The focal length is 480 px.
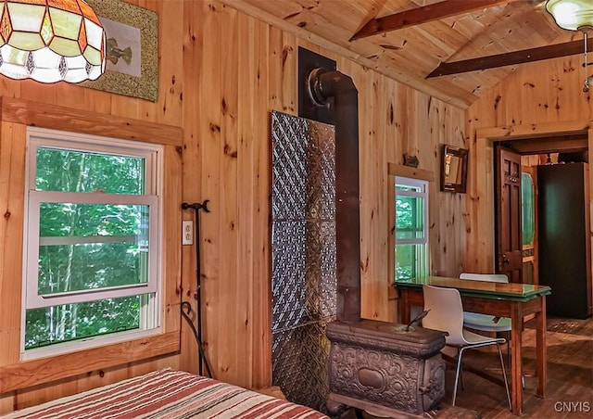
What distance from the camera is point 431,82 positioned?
4.48 m

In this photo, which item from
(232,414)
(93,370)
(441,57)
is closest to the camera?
(232,414)

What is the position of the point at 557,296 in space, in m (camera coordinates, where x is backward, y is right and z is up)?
(-6.83, 3.70, -1.23)

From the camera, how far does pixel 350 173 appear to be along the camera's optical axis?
2857mm

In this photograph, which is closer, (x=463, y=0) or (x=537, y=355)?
(x=463, y=0)

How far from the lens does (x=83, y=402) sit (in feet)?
5.70

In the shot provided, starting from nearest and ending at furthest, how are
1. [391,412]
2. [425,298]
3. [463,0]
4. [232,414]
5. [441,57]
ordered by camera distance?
[232,414] < [391,412] < [463,0] < [425,298] < [441,57]

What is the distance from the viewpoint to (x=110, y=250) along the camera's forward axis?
2230mm

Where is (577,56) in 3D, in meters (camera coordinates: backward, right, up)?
(-4.62, 2.70, 1.47)

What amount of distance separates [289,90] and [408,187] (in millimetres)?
1807

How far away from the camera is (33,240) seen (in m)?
1.91

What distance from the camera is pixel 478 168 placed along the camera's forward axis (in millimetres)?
5215

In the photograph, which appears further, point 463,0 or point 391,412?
point 463,0

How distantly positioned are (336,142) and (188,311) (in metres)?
1.31

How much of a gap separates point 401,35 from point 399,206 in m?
1.46

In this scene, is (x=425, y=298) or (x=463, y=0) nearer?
(x=463, y=0)

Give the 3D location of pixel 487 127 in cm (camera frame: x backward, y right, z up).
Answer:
(-512, 204, 87)

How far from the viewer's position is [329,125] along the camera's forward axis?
132 inches

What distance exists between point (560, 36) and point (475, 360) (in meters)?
3.23

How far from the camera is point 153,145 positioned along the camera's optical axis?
2.31m

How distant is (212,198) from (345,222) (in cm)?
80

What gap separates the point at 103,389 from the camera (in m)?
1.88

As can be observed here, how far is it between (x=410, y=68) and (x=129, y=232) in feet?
9.45
